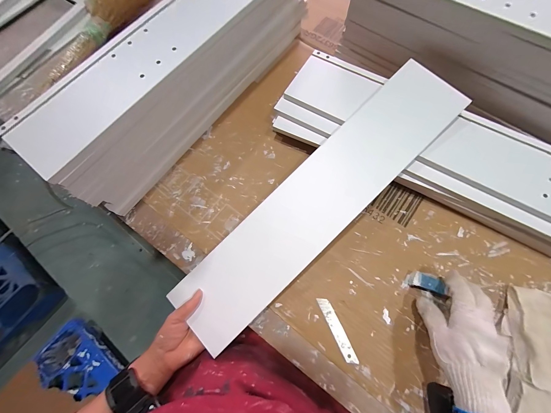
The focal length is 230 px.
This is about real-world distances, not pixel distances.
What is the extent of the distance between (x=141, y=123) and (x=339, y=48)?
421 mm

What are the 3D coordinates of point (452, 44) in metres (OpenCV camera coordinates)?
(0.280, -0.255, 0.365)

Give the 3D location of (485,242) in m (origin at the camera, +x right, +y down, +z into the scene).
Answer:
(0.349, 0.060, 0.384)

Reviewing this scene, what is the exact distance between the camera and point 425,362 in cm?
33.7

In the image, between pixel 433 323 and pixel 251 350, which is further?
pixel 251 350

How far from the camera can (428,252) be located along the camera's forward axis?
0.386 m

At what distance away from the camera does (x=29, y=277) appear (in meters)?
1.016

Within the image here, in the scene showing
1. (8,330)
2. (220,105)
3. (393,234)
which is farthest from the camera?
(8,330)

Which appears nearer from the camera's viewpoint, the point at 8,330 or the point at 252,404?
the point at 252,404

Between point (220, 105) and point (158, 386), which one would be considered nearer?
point (158, 386)

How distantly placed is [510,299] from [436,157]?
242 millimetres

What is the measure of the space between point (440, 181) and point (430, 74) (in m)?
0.172

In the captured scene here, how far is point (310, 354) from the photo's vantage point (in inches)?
13.78

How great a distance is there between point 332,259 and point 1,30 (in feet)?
3.144

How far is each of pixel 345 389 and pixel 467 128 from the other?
1.473 ft

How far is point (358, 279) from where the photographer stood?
37.6cm

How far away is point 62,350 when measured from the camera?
0.996m

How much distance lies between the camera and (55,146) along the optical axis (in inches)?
16.02

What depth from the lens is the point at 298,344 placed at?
354 mm

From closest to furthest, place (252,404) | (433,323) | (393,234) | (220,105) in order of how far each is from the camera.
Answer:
(252,404)
(433,323)
(393,234)
(220,105)

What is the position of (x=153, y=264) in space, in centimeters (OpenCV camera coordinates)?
(-62.5, 30.0, 118.9)

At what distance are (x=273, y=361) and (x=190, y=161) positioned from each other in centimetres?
39.1

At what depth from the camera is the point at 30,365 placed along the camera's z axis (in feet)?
3.167
